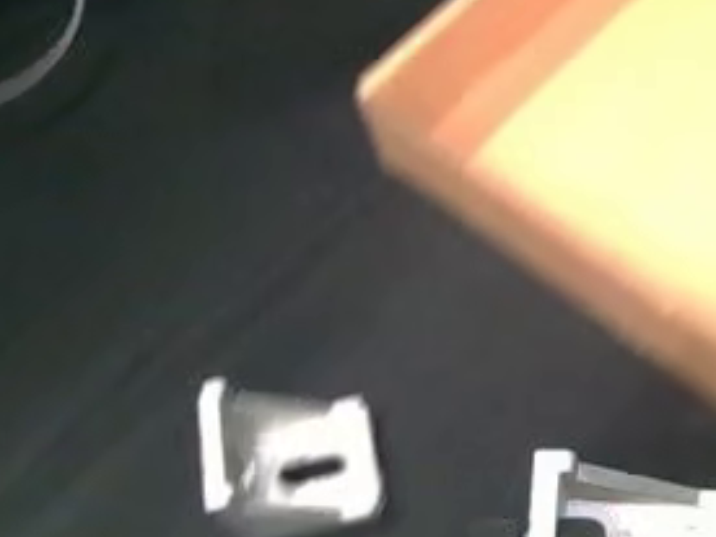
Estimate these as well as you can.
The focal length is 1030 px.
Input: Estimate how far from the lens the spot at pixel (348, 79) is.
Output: About 399 mm from the camera.
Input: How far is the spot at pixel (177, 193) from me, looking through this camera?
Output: The depth is 388 mm.
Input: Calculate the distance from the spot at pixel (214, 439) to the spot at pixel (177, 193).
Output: It comes to 128 mm.
